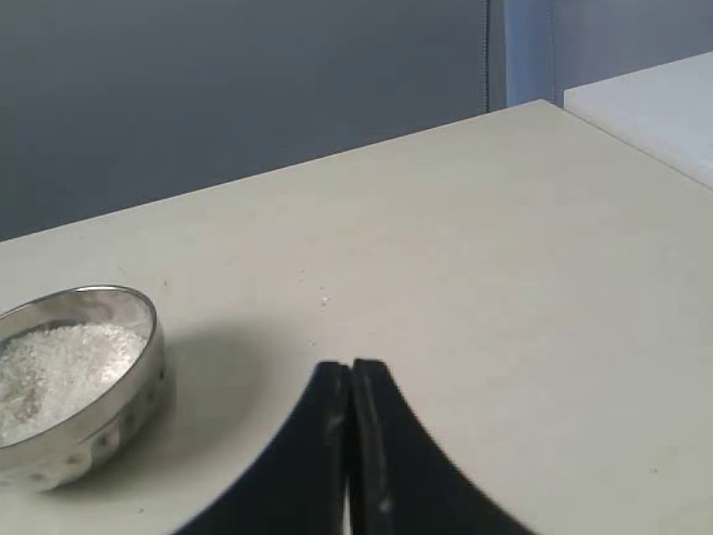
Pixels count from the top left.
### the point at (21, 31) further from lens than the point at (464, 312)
Yes.

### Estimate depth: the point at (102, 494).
35.7 centimetres.

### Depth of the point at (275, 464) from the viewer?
8.1 centimetres.

